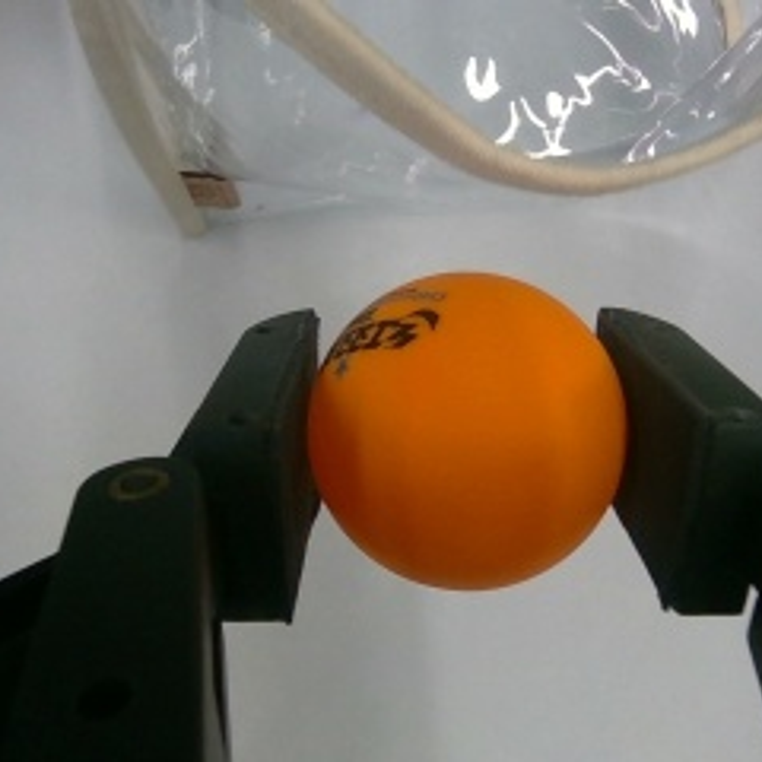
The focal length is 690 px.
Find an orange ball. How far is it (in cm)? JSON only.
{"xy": [461, 430], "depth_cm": 8.1}
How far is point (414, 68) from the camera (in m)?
0.30
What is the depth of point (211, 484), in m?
0.07
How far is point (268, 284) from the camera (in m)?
0.30
